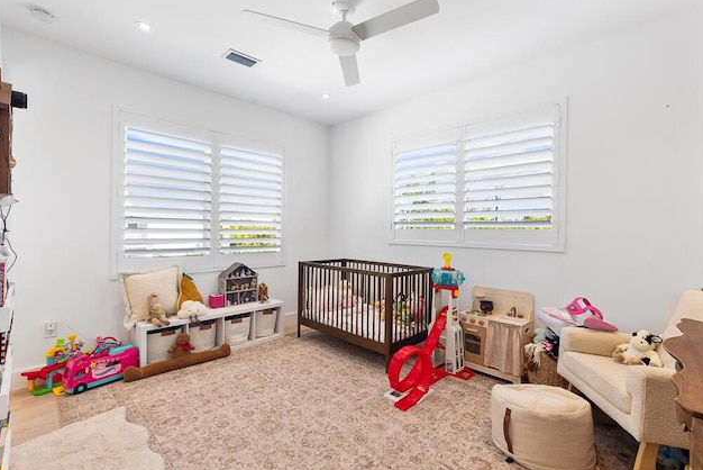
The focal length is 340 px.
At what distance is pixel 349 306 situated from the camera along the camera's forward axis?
3.48 metres

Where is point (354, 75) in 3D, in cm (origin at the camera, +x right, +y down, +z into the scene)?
(2, -117, 252)

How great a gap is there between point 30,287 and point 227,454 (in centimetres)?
216

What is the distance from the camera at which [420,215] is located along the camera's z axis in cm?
376

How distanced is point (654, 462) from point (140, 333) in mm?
3474

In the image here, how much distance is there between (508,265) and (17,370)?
4122 mm

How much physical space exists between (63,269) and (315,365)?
2273mm

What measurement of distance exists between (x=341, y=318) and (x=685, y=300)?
2.55 meters

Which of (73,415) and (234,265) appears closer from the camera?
(73,415)

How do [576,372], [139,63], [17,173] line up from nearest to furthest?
1. [576,372]
2. [17,173]
3. [139,63]

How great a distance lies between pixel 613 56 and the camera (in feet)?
8.45

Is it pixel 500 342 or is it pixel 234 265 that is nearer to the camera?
pixel 500 342

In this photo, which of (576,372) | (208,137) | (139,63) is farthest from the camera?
(208,137)

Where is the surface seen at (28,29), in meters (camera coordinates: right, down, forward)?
(-2.47, -1.57, 2.59)

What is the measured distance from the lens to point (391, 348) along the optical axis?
117 inches

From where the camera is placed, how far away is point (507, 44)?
270 centimetres

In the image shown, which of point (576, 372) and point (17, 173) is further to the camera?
point (17, 173)

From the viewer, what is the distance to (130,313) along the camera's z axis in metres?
2.99

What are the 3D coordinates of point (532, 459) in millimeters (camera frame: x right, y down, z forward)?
(951, 1176, 1797)

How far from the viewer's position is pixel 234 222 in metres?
3.90

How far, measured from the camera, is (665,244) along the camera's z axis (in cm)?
238

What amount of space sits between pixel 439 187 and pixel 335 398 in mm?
2269

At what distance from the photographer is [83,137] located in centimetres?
289
